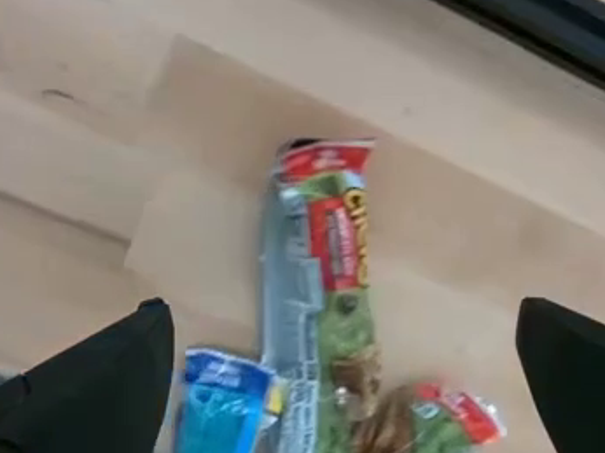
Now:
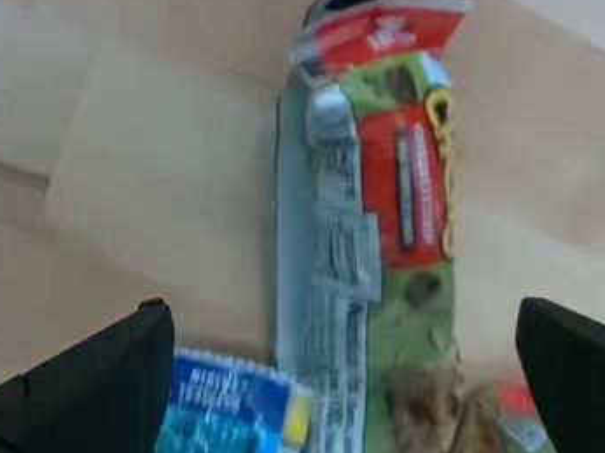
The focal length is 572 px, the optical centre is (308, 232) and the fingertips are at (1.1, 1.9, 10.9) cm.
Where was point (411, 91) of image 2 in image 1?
[335, 189]
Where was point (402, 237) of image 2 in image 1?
[333, 271]
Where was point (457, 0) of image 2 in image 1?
[364, 142]
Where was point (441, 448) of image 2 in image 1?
[366, 415]
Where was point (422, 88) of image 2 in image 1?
[343, 188]
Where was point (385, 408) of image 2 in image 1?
[330, 387]
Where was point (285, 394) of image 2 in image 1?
[267, 379]
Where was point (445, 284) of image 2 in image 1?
[361, 301]
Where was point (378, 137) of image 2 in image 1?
[317, 213]
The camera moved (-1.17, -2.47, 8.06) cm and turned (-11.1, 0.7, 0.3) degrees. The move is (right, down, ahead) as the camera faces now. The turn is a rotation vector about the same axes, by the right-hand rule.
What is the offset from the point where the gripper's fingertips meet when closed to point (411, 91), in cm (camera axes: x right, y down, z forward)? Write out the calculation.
Match in image 1: (335, 189)
Lens distortion: small
Without the rotation = (335, 189) rotated by (11.1, -0.7, -0.3) degrees = (328, 74)
Shift in x = 328 - 411 = -83 px
Pixels from centre = 328 - 308 = 20 px
Depth = (focal length * move right - pixels from centre * move ahead) / shift = (572 * (-1.17) - 20 * 8.06) / (-83) = (-669.24 - 161.2) / (-83) = -830.44 / (-83) = 10.0 cm
Right of the camera = (x - centre x) * depth / focal length = (411 - 308) * 10.0 / 572 = 1.8 cm
Down from the camera = (y - centre y) * depth / focal length = (91 - 232) * 10.0 / 572 = -2.5 cm
From the fingertips = (right, down, depth) - fingertips = (1.8, -2.5, 10.0) - (1.1, 1.9, 10.9) = (0.7, -4.4, -0.9) cm
Between the fingers? no
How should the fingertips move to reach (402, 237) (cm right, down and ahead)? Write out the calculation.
Match in image 1: (333, 271)
Lens distortion: small
Without the rotation = (333, 271) rotated by (11.1, -0.7, -0.3) degrees = (326, 160)
Shift in y = 160 - 237 = -77 px
Pixels from centre = 160 - 232 = -72 px
Depth = (focal length * move down - pixels from centre * move ahead) / shift = (572 * (-2.47) - (-72) * 8.06) / (-77) = (-1412.84 - (-580.32)) / (-77) = -832.52 / (-77) = 10.8 cm
Right of the camera = (x - centre x) * depth / focal length = (402 - 308) * 10.8 / 572 = 1.8 cm
Down from the camera = (y - centre y) * depth / focal length = (237 - 232) * 10.8 / 572 = 0.1 cm
From the fingertips = (right, down, depth) - fingertips = (1.8, 0.1, 10.8) - (1.1, 1.9, 10.9) = (0.7, -1.8, -0.1) cm
Between the fingers? maybe
